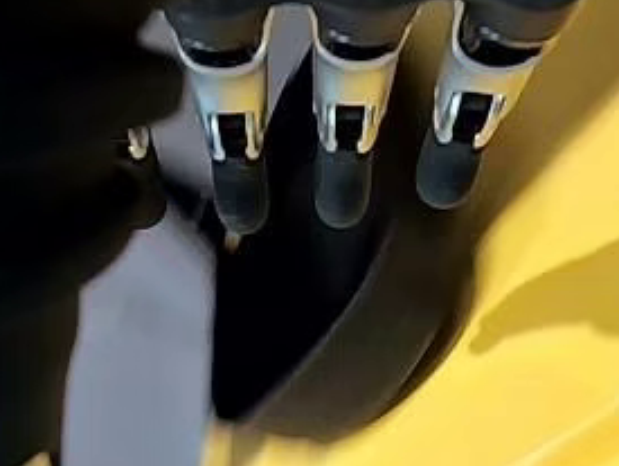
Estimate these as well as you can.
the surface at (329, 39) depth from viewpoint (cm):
15
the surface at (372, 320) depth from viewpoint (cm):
22
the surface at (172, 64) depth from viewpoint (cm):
7
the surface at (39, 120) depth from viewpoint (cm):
5
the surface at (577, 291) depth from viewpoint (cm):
19
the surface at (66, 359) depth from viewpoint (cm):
7
